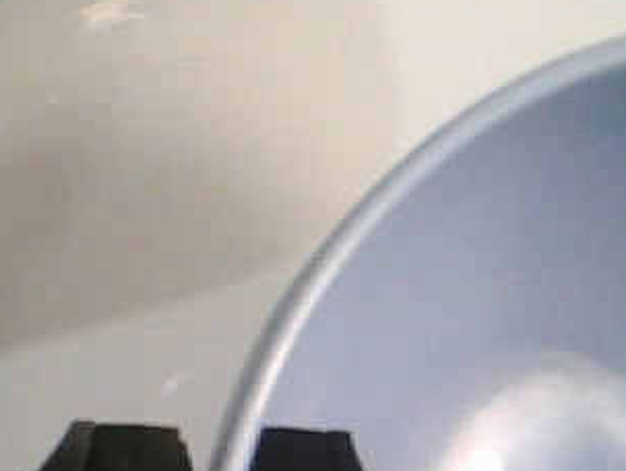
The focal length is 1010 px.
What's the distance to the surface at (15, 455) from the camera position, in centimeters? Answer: Its depth is about 24.4 cm.
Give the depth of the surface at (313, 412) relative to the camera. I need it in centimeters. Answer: 14.5 cm or so.
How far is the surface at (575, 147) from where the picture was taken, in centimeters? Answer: It's roughly 14.4 cm from the lens.
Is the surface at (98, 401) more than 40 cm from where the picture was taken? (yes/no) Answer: no
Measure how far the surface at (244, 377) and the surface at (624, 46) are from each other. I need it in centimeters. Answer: Straight line: 6.2 cm.
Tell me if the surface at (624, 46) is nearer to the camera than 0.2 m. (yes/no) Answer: yes
